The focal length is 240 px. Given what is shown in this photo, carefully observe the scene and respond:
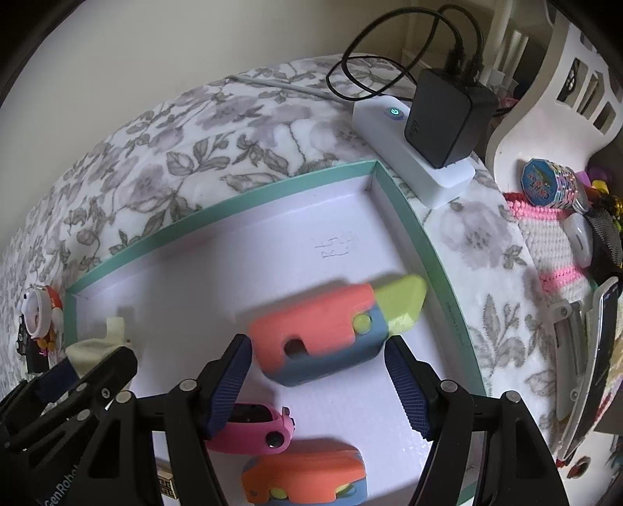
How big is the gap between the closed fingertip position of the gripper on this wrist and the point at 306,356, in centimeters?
1.6

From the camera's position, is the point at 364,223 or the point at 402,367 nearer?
the point at 402,367

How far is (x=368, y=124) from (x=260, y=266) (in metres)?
0.15

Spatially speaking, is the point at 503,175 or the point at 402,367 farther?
the point at 503,175

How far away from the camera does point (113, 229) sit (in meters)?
0.17

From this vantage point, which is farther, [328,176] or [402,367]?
[328,176]

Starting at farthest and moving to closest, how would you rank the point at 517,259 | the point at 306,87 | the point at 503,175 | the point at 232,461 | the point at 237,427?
the point at 306,87, the point at 503,175, the point at 517,259, the point at 232,461, the point at 237,427

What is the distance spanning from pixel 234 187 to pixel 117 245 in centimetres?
13.2

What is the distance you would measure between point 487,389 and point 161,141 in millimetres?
400

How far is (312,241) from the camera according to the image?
157mm

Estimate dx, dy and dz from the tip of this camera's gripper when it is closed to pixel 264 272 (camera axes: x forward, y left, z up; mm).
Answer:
(23, 34, 38)

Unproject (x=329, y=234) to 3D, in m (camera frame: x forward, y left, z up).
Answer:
(0.158, -0.009, 0.026)

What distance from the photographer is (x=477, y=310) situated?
0.453 feet

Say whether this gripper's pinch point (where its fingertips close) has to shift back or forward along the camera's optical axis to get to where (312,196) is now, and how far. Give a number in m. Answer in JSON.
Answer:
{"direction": "forward", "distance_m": 0.030}

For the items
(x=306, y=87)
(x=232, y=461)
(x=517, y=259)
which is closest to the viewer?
(x=232, y=461)

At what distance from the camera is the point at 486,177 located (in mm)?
174

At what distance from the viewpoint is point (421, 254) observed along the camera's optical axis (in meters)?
0.13

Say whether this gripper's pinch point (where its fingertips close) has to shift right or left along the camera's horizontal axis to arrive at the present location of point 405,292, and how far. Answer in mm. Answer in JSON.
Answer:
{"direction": "right", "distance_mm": 50}

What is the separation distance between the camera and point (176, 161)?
0.20 metres

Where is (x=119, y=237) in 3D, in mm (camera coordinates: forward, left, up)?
(171, 189, 35)

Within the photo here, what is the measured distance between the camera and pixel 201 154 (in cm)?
19.4

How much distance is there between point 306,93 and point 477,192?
21.1 cm

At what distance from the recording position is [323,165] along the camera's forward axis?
7.09 inches

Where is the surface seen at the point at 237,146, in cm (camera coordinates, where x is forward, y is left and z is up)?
(19.3, 7.3, 11.9)

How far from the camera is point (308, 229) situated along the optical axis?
0.16 meters

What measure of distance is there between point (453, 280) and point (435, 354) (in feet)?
0.17

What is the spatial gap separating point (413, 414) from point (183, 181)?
23.2cm
